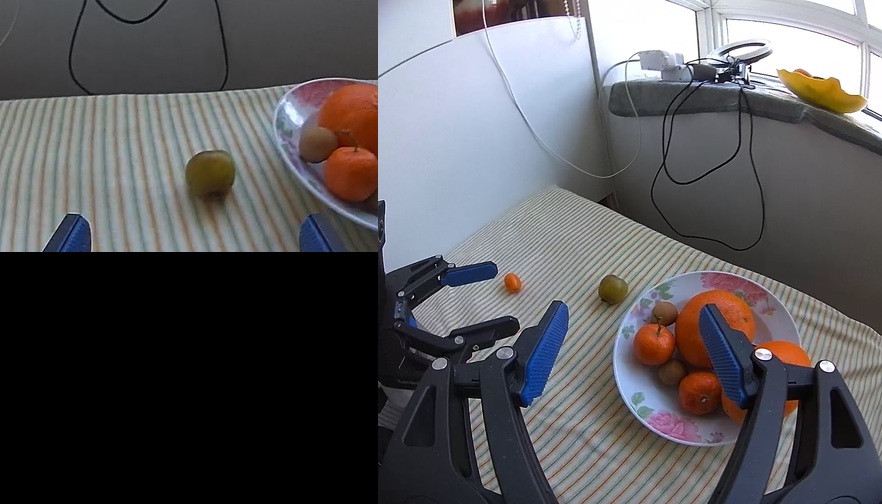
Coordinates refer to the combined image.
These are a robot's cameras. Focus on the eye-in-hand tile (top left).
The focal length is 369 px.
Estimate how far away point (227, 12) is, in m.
0.511
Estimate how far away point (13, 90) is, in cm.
50.9
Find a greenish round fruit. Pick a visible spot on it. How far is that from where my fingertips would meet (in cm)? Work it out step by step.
Where the fingertips would meet: at (195, 219), depth ≈ 13.1 cm
Greenish round fruit: at (210, 175), depth ≈ 23.3 cm
Forward = object depth − fingertip depth = 23.3 − 13.1 = 10.2 cm
Right of the fingertips ≈ 1.0 cm
Down from the fingertips ≈ -0.2 cm
Straight-line distance = √(forward² + right² + down²) = √(10.2² + 1.0² + (-0.2)²) = 10.3 cm
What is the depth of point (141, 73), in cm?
53.9
